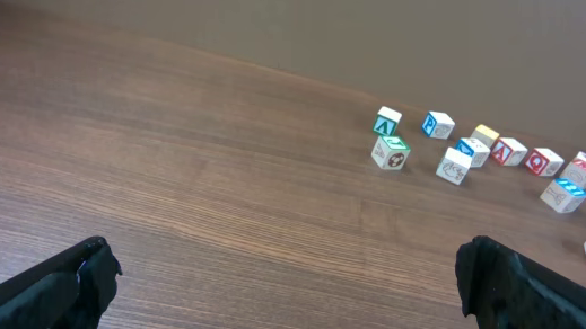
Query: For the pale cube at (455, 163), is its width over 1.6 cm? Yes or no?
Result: yes
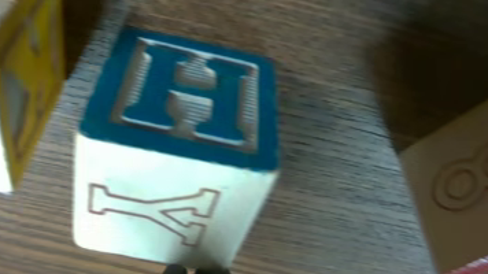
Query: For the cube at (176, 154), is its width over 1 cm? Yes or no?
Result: yes
